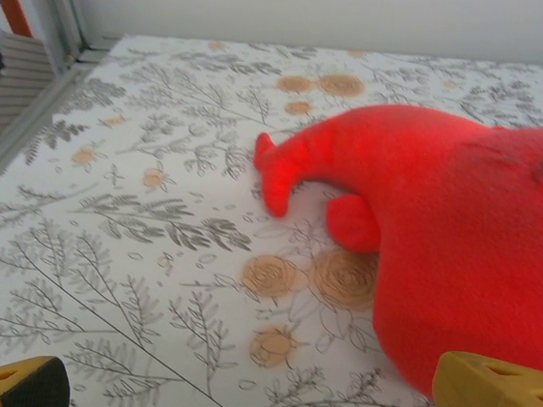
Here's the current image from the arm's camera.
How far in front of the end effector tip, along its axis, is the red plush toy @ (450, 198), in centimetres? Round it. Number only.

6

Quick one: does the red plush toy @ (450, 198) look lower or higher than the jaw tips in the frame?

higher

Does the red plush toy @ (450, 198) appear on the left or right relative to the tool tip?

right

